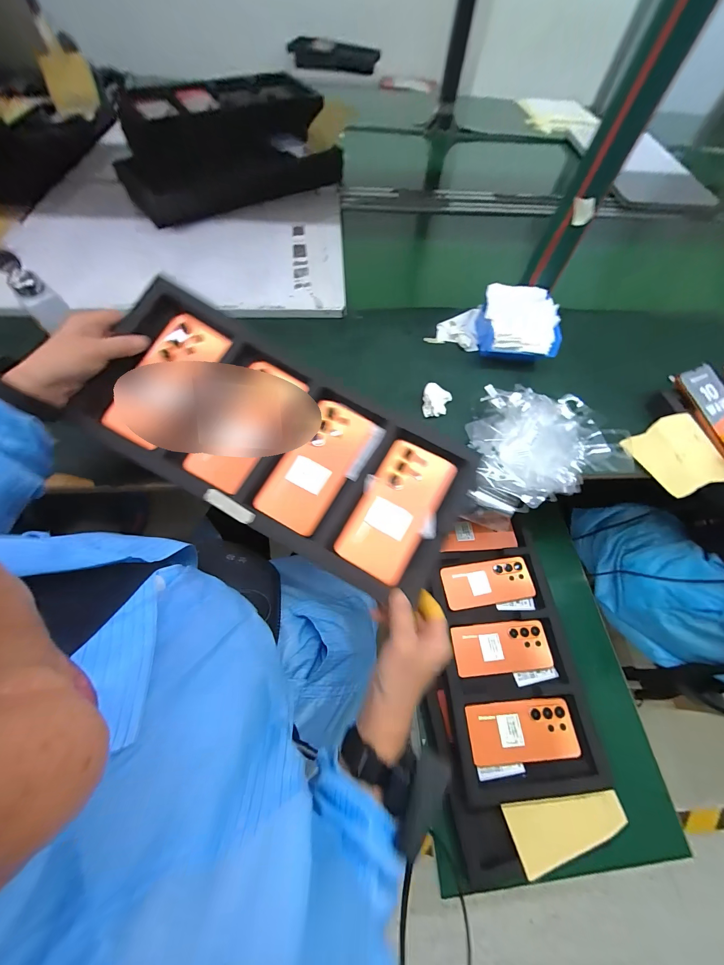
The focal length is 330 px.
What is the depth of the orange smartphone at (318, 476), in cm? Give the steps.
Edges: (356, 411), (279, 524)
Real span across the line of sight: about 17.4 cm
Span in the image = sqrt((356 - 279)^2 + (524 - 411)^2) = 137 px
Depth = focal length * real span / span in the image = 330 * 17.4 / 137 = 41.9 cm
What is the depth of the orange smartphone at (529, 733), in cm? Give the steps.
Edges: (468, 737), (574, 727)
Real span across the line of sight: about 16.9 cm
Span in the image = sqrt((574 - 468)^2 + (737 - 727)^2) = 106 px
Depth = focal length * real span / span in the image = 330 * 16.9 / 106 = 52.6 cm
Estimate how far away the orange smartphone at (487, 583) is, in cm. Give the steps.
Edges: (443, 590), (531, 577)
Real span across the line of sight: about 16.9 cm
Span in the image = sqrt((531 - 443)^2 + (590 - 577)^2) = 89 px
Depth = focal length * real span / span in the image = 330 * 16.9 / 89 = 62.7 cm
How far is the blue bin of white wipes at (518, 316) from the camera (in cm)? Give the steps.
Edges: (476, 321), (560, 320)
Real span across the line of sight: about 15.5 cm
Span in the image = sqrt((560 - 476)^2 + (321 - 320)^2) = 84 px
Depth = focal length * real span / span in the image = 330 * 15.5 / 84 = 60.9 cm
